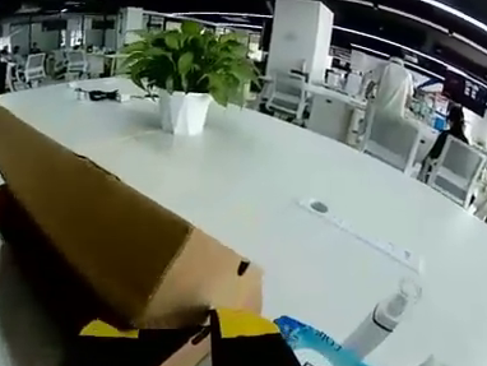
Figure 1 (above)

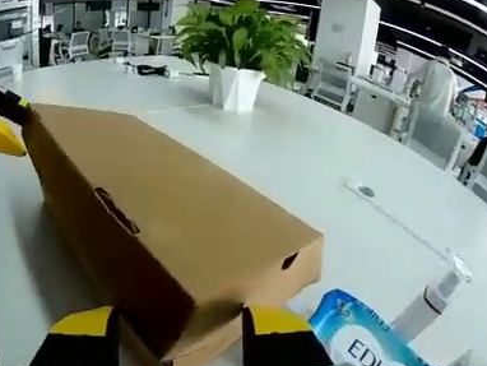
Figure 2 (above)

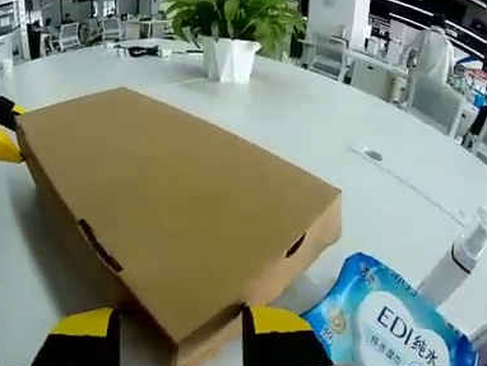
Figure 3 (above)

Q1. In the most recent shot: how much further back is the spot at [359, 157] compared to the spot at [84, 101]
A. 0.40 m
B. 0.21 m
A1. B

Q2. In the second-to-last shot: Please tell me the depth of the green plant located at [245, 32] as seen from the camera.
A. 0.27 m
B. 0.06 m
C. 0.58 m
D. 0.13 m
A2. C

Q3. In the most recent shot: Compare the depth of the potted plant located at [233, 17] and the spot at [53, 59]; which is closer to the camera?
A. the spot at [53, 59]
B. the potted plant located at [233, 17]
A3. B

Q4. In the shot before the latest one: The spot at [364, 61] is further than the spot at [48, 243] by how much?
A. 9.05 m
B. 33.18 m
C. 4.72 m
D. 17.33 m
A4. C

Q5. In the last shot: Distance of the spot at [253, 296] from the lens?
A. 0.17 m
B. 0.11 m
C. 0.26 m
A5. B

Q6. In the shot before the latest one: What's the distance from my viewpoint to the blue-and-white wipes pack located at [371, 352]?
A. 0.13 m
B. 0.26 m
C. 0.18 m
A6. C

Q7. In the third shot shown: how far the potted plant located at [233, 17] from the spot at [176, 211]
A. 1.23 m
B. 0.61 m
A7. B

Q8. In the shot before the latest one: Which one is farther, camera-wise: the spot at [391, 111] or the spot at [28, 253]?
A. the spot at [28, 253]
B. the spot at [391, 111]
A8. B

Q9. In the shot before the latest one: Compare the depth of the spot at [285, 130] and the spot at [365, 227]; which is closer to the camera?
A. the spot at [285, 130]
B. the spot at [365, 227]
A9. B

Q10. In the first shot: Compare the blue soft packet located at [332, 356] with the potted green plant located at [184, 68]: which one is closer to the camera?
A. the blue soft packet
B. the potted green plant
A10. A

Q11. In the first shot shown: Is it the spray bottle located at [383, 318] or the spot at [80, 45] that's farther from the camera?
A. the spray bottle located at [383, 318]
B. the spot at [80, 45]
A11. B

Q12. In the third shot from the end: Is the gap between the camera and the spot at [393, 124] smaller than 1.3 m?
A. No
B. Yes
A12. A

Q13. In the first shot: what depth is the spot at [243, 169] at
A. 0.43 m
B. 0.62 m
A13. B

